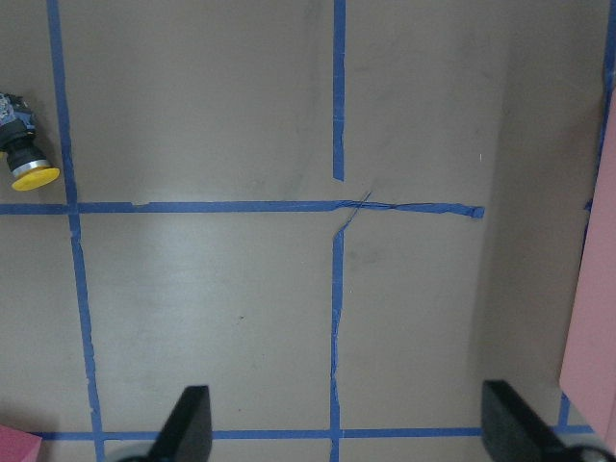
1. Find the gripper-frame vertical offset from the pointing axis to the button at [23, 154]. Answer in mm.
100 millimeters up
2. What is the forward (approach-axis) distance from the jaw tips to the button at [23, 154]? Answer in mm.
219 millimeters
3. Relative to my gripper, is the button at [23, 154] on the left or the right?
left
